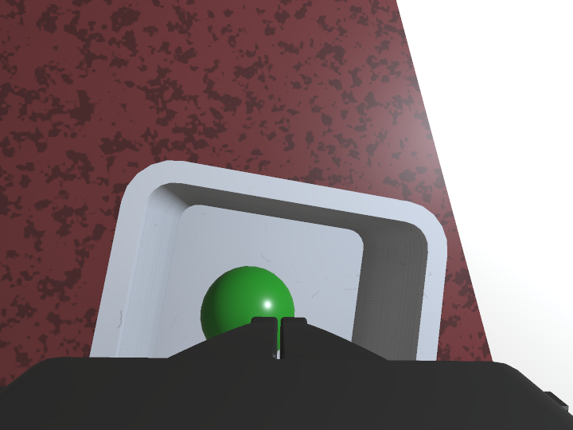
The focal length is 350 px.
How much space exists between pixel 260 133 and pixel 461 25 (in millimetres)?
134

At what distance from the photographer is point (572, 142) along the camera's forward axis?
8.04 inches

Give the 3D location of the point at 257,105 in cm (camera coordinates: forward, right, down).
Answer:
(18.1, -1.5, -5.7)

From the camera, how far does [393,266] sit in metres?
0.141

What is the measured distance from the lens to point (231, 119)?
178mm

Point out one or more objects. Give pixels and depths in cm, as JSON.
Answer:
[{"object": "bin", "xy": [317, 263], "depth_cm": 17.5}, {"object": "ball", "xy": [244, 300], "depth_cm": 13.2}]

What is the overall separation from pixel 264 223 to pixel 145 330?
71mm

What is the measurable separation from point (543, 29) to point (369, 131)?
0.424ft

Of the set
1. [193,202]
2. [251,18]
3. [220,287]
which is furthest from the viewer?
[251,18]

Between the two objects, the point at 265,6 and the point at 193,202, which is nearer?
the point at 193,202

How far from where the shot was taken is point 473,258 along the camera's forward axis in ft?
0.623

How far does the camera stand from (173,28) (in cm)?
17.8

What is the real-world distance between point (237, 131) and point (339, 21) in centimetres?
8.5

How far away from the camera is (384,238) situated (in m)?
0.151

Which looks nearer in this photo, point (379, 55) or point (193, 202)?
point (193, 202)

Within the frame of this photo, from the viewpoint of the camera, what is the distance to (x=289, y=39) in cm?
18.6

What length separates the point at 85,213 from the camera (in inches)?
6.51

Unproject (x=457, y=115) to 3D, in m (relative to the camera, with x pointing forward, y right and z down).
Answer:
(0.196, 0.096, -0.056)
